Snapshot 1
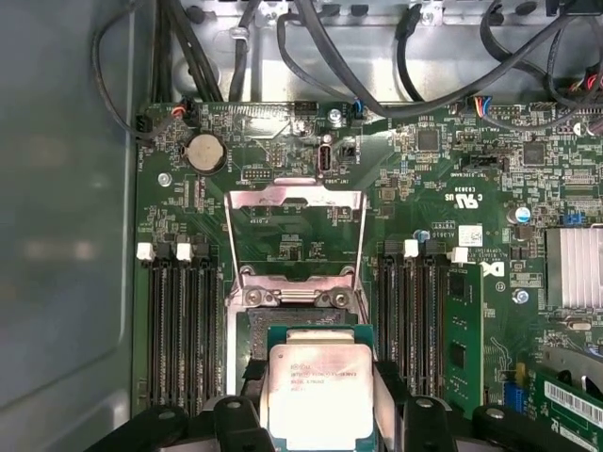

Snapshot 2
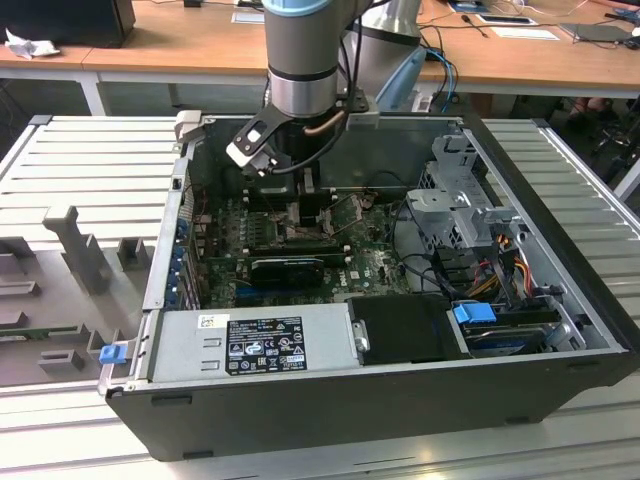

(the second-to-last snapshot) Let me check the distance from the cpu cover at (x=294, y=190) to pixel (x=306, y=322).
Roughly 2.8 inches.
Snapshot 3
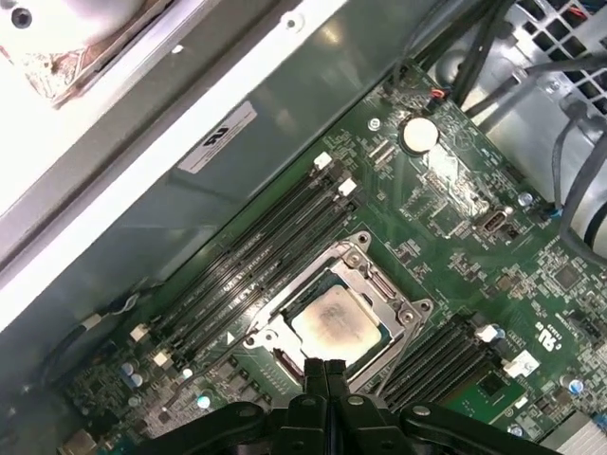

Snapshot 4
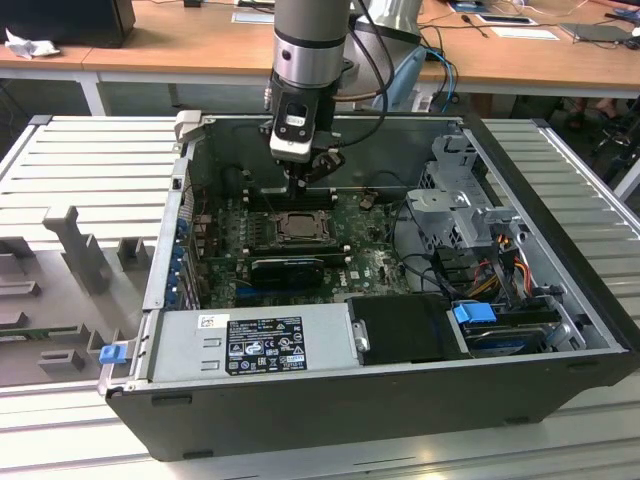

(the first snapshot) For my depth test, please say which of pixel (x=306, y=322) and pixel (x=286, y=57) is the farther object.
Pixel (x=306, y=322).
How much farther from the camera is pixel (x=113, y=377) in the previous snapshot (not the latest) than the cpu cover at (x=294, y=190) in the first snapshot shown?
1.3 inches.
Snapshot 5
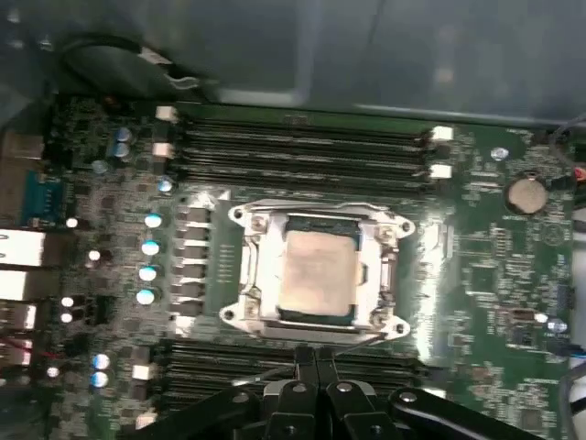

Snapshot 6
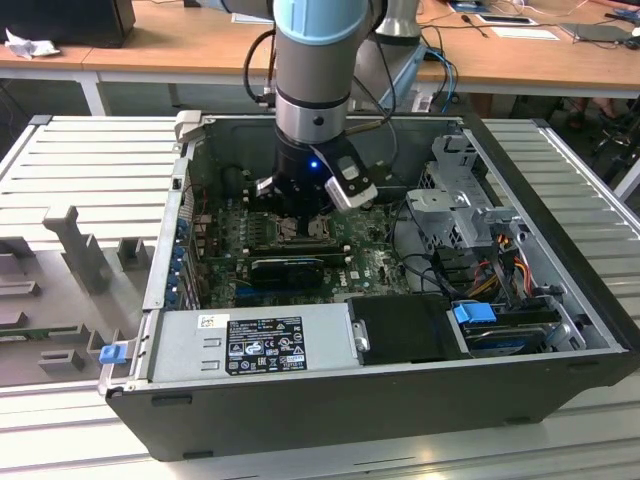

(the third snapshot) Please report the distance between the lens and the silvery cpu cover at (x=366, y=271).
Roughly 8.8 inches.
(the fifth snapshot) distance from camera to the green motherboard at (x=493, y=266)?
Roughly 8.0 inches.
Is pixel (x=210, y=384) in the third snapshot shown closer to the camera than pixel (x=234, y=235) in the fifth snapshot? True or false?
False.
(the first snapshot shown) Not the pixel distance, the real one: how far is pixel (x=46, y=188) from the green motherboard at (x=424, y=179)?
Roughly 7.0 inches.
